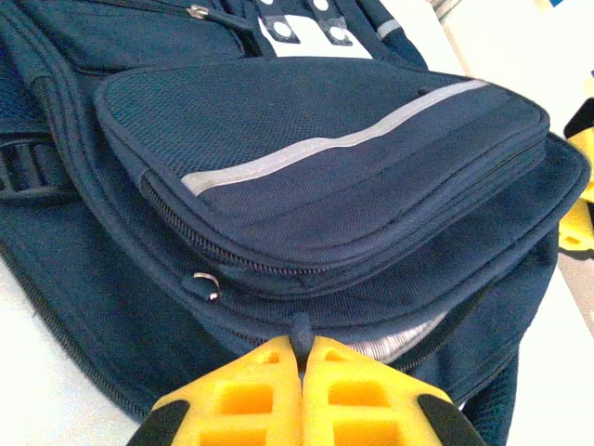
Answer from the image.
the spot at pixel (507, 28) distance from lens:
57.4 centimeters
estimated depth of the spot at pixel (24, 231):
17.6 centimeters
Euclidean distance the spot at pixel (412, 234) to the spot at pixel (24, 231):
18.4 centimeters
depth at the spot at pixel (298, 128):
18.4 centimeters
larger camera distance the spot at pixel (412, 234) or the spot at pixel (542, 28):
The spot at pixel (542, 28)
point-to-point distance the spot at pixel (542, 28)–the spot at pixel (298, 128):
56.4 centimeters
